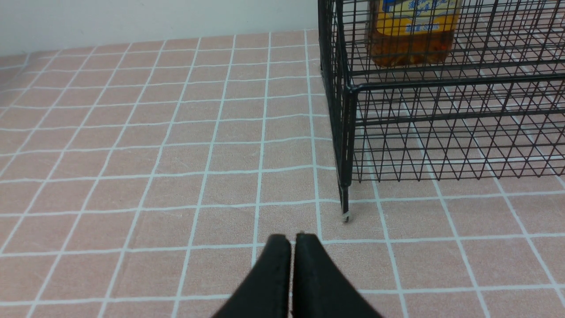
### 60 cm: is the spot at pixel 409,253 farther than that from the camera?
no

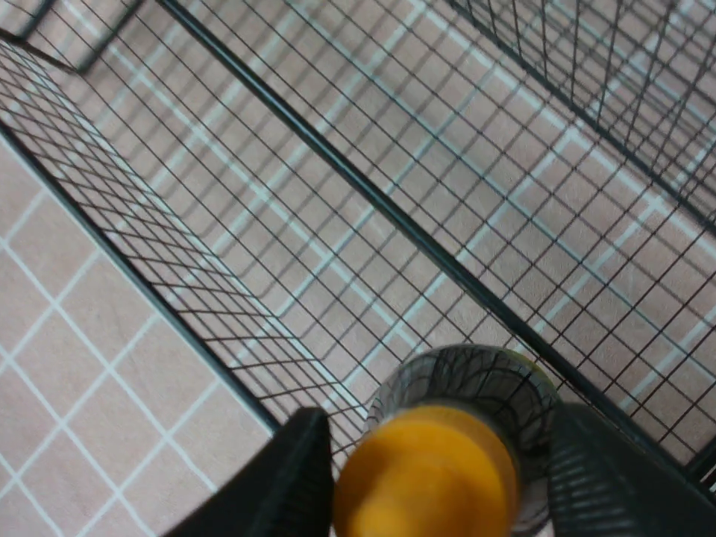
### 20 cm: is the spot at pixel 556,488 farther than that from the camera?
no

